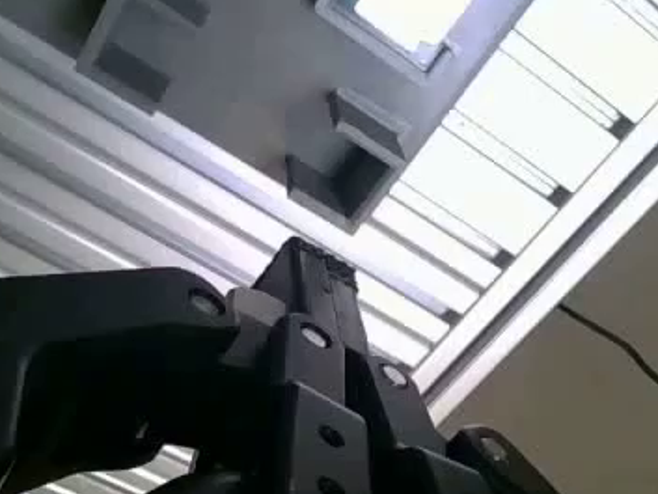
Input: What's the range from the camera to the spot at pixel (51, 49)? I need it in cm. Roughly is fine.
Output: Around 31 cm.
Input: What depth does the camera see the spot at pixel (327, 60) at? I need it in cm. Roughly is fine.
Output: Around 31 cm.
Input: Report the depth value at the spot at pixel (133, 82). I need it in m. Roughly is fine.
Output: Around 0.28 m.
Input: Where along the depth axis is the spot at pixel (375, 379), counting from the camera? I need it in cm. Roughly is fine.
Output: Around 11 cm.
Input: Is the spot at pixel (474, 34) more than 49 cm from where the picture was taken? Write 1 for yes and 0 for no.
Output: 0
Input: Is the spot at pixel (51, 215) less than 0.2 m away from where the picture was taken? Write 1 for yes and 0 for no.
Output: 0
